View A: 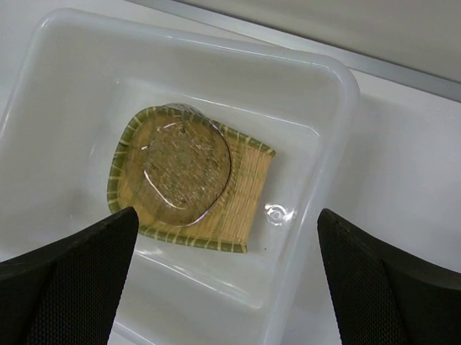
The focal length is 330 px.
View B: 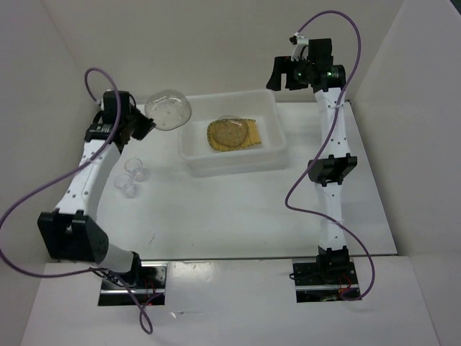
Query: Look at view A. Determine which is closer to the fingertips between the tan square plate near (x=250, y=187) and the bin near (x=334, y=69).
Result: the bin
